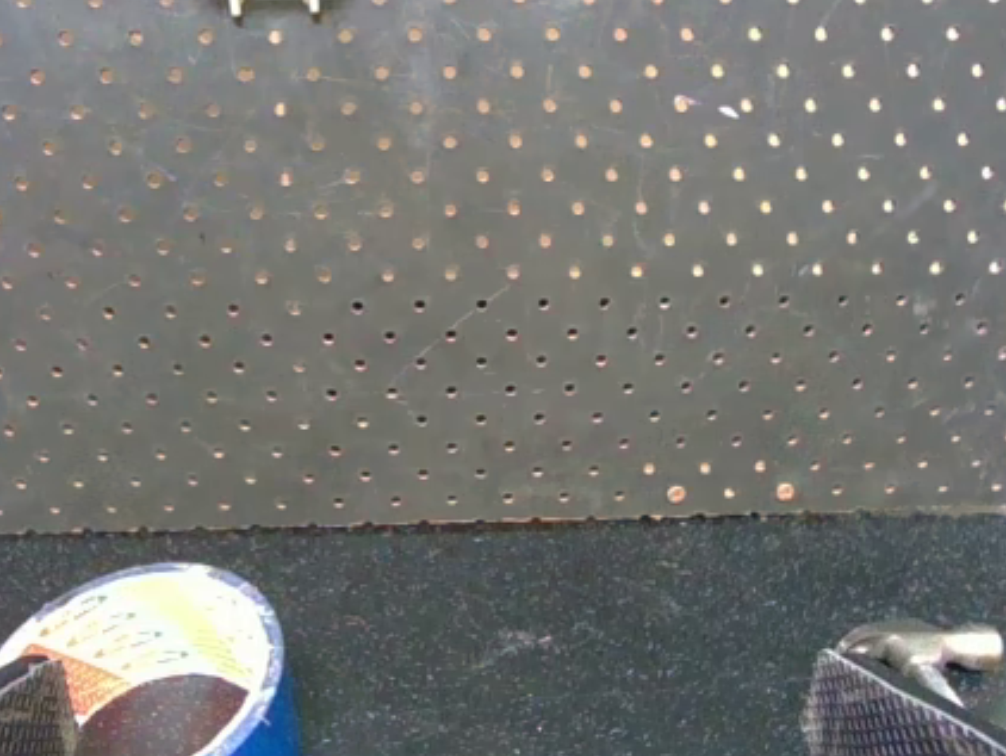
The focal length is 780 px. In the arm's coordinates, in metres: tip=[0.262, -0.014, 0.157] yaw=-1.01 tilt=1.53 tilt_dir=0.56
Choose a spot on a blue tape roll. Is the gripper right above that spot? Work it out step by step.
Blue tape roll: at (199, 704)
Spot straight below the gripper: below the picture
Offset right in the picture ≈ -0.089 m
Offset up in the picture ≈ 0.118 m
Picture right, in the arm's axes = (cos(yaw), sin(yaw)) = (cos(-1.01), sin(-1.01)) = (0.532, -0.847)
Picture up, in the arm's axes = (-sin(yaw), cos(yaw)) = (0.847, 0.532)
Move = offset right * picture right + offset up * picture up = -0.089 * (0.532, -0.847) + 0.118 * (0.847, 0.532) = (0.053, 0.138) m
Goal = tip + move = (0.262, -0.014) + (0.053, 0.138) = (0.315, 0.124) m
Distance to move = sqrt(0.053^2 + 0.138^2) = 0.148 m
Lined up (within 0.02 m)? 0.148 >= 0.02, so no
